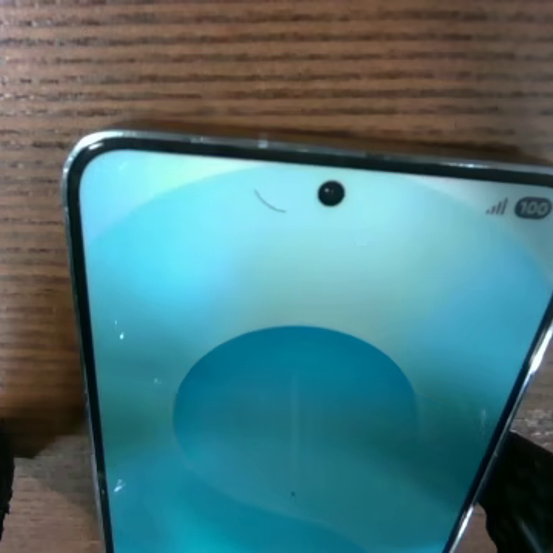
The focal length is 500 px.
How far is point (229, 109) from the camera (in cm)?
6.9
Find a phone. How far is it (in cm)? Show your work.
Pixel: (321, 284)
Edge pixels: (82, 341), (547, 341)
Size in pixels = 547 − 82 = 465 px
True size ≈ 7.2 cm
Distance = focal length × true size / size in pixels = 500 × 7.2 / 465 = 7.7 cm
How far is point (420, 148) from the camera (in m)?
0.071
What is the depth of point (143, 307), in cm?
7.5
